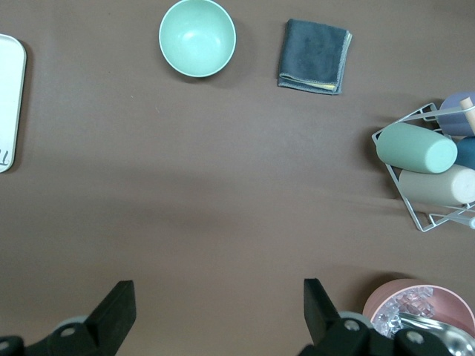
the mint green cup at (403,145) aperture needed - 7 cm.
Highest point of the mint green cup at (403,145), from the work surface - 15 cm.
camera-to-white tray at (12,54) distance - 55 cm.
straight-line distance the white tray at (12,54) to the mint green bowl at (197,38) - 36 cm.
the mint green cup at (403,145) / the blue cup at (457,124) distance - 11 cm.
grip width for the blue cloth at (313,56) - 12 cm.
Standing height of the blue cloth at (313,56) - 2 cm.
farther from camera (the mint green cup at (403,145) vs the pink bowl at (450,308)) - The pink bowl.
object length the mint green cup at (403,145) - 12 cm.
